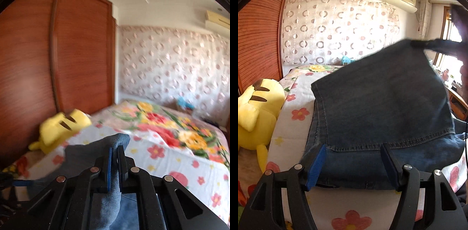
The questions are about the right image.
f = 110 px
The spot at [309, 95] lies at roughly 275 millimetres from the camera.
The patterned curtain near [338, 34] and the spot at [357, 51] differ in depth, and the closer of them is the patterned curtain near [338, 34].
The z-distance from the camera to the flowered bed near [288, 127] is 186 millimetres.
Along the camera's viewing axis, the spot at [353, 51] is 1799 millimetres out.
Going straight from the spot at [319, 112] to the patterned curtain near [338, 34] covers 1937 millimetres.
The distance between the lens and the spot at [314, 163] is 79 millimetres.
The spot at [393, 183] has a depth from the camera of 67 millimetres.
The distance between the lens and the spot at [319, 112] is 206 millimetres.
